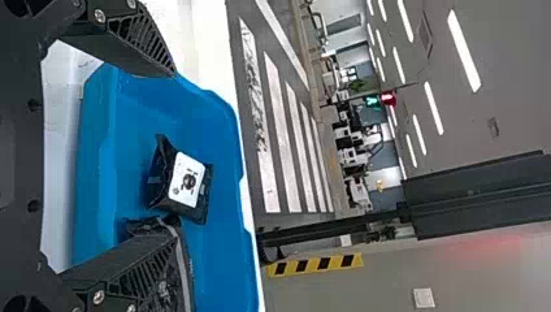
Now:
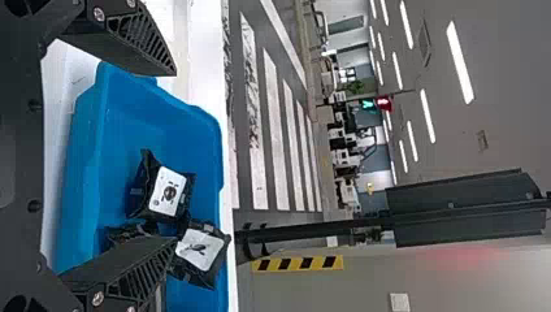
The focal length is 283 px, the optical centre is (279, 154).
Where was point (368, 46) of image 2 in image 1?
[367, 43]
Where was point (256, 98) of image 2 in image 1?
[260, 101]
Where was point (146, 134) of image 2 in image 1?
[159, 123]
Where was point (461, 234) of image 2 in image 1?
[485, 222]
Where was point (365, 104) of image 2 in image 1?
[369, 101]
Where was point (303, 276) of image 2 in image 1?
[322, 277]
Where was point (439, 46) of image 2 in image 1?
[441, 36]
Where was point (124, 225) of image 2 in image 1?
[143, 218]
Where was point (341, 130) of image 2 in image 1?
[346, 129]
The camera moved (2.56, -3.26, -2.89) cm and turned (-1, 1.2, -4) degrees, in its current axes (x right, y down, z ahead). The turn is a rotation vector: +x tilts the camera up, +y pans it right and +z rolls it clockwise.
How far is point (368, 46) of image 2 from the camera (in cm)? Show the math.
Same point in image 1: (367, 43)
Lens distortion: small
With the camera's turn undone = (367, 43) rotated by (1, -1.2, 4) degrees = (369, 44)
Shift in y = 44 − 46 = -2 px, too small to triangulate
Depth ≈ 790.3 cm
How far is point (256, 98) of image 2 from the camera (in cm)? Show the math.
Same point in image 1: (260, 101)
Lens distortion: small
With the camera's turn undone = (260, 101) rotated by (1, -1.2, 4) degrees = (258, 94)
Shift in y = 94 − 98 = -4 px, too small to triangulate
Depth ≈ 330.2 cm
